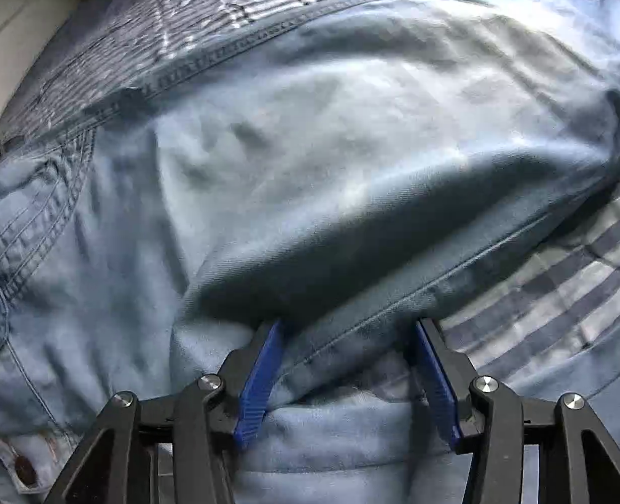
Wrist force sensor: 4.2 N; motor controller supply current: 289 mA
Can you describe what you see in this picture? My two black gripper fingers are reaching over rumpled blue denim-like fabric, with some checked fabric showing at the top and on the right.
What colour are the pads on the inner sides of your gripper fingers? The pads on my gripper fingers are blue.
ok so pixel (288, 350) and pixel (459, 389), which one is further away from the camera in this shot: pixel (288, 350)
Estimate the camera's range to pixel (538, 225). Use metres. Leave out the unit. 0.110
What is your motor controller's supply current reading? 289 mA
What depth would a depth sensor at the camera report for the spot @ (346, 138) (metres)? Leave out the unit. 0.146
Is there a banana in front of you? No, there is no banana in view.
